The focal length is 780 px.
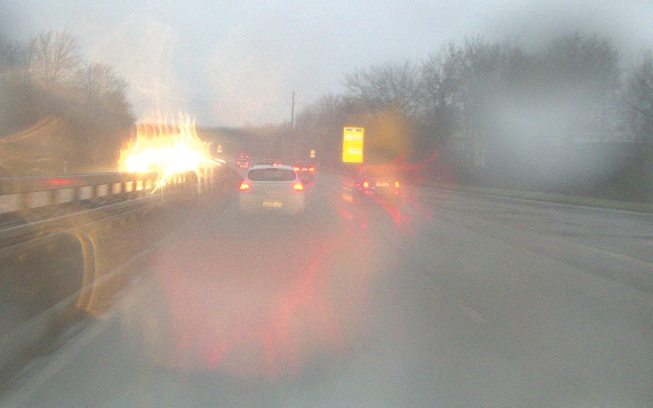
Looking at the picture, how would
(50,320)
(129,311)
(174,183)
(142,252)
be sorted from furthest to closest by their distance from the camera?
1. (174,183)
2. (142,252)
3. (129,311)
4. (50,320)

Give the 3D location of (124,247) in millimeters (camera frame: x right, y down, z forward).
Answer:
(-3370, 688, 13045)

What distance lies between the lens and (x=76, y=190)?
13079 mm

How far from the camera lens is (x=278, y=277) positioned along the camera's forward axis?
18.6 meters

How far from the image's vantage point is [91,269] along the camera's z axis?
34.9 ft

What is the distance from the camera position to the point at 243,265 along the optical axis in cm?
1842

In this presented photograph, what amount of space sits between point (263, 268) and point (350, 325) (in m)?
11.1

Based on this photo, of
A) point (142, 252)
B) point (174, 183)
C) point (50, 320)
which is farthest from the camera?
point (174, 183)

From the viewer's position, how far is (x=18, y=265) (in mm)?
9984

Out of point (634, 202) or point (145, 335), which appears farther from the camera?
point (634, 202)

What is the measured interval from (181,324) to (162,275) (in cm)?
333

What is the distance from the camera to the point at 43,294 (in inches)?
327

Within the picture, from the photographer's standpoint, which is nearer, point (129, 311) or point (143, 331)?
point (143, 331)

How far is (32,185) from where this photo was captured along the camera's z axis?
994 cm

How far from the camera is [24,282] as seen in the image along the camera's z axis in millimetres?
9114

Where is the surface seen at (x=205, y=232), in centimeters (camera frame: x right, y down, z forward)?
(-281, 63, 1826)

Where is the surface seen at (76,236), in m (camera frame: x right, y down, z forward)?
(-4.21, 0.52, 13.12)

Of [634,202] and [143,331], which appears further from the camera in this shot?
[634,202]

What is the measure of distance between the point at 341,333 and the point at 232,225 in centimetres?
1162

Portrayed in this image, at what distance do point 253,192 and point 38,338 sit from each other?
11.9m

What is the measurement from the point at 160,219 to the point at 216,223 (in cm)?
212

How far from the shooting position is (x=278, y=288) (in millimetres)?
18578

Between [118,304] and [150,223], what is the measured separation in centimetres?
1025
